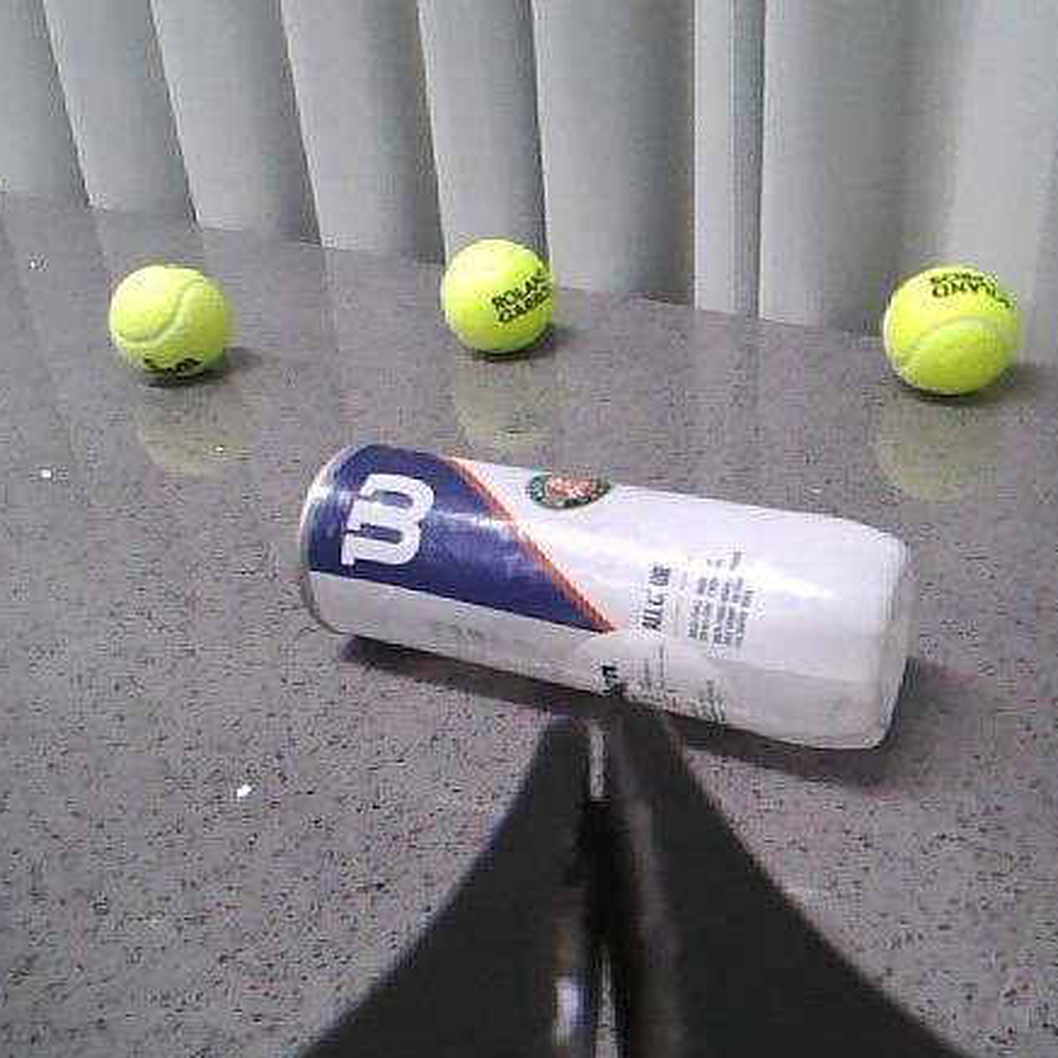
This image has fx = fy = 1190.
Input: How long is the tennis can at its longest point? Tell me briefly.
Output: At its longest, the tennis can measures roughly 0.210 m.
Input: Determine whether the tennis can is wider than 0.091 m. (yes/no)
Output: No.
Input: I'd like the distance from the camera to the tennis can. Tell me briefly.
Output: The tennis can appears at a camera distance of 0.364 m.
